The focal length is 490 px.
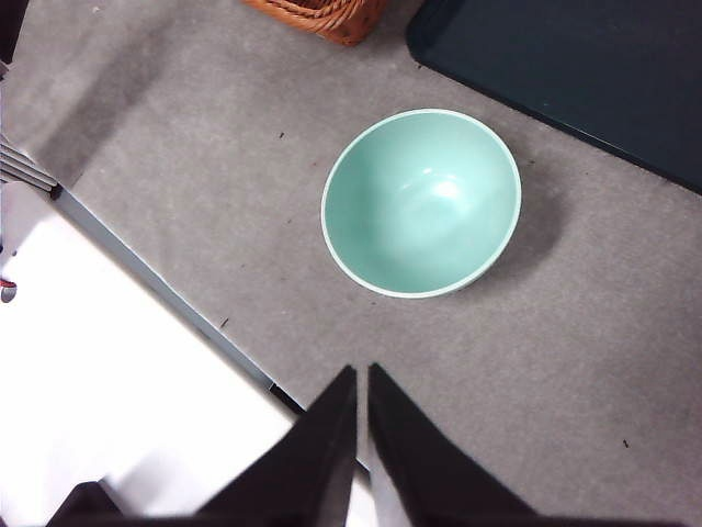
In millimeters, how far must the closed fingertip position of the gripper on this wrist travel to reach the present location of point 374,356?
211

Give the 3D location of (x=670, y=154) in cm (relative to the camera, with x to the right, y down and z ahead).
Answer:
(19.0, -6.6, 30.3)

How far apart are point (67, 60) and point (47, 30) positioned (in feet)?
0.221

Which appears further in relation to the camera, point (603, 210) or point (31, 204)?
point (31, 204)

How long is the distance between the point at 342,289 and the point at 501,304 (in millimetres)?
109

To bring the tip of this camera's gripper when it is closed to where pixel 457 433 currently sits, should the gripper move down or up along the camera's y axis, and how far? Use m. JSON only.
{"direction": "down", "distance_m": 0.074}

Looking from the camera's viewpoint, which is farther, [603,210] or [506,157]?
[603,210]

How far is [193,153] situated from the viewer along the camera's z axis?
430mm

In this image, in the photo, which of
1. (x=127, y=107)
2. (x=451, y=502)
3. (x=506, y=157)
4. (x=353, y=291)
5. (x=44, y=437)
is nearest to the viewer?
(x=451, y=502)

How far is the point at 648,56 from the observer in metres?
0.325

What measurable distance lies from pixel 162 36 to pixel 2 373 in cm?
34.2

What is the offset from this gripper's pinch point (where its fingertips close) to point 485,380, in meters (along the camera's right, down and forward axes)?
(0.076, 0.043, 0.181)

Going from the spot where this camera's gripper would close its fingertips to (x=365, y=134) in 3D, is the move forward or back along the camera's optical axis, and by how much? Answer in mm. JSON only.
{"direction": "forward", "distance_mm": 177}

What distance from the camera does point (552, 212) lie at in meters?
0.321

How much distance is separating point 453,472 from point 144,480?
0.354 m

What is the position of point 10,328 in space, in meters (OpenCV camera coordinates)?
(-0.311, 0.059, 0.441)

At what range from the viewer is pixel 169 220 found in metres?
0.417

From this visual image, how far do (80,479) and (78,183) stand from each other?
0.844 ft

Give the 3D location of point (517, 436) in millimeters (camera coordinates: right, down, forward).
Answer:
(92, 102, 291)

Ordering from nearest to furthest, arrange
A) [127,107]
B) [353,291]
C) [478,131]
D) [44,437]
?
1. [478,131]
2. [353,291]
3. [44,437]
4. [127,107]

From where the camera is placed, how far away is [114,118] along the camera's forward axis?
0.473 m

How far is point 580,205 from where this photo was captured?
0.316 meters

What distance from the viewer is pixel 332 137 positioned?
390 millimetres

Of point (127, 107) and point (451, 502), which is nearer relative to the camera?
point (451, 502)

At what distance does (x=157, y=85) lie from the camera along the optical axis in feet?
1.533

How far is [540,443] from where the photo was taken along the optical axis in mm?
286

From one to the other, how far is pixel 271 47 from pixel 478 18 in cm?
17.8
